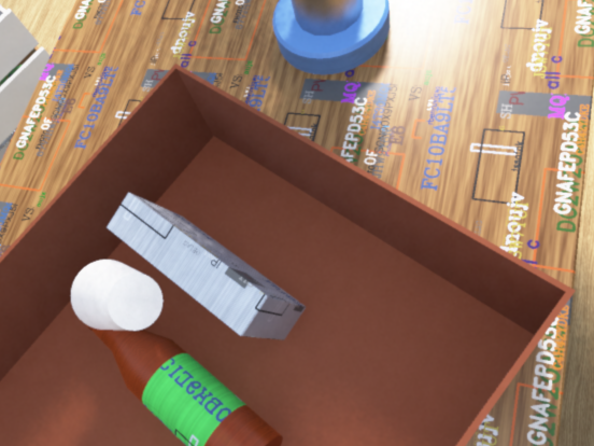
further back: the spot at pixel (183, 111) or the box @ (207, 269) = The spot at pixel (183, 111)
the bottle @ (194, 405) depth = 0.471 m
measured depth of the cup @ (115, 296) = 0.446 m
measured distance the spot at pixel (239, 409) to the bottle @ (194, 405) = 0.038 m
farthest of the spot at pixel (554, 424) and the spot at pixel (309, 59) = The spot at pixel (309, 59)
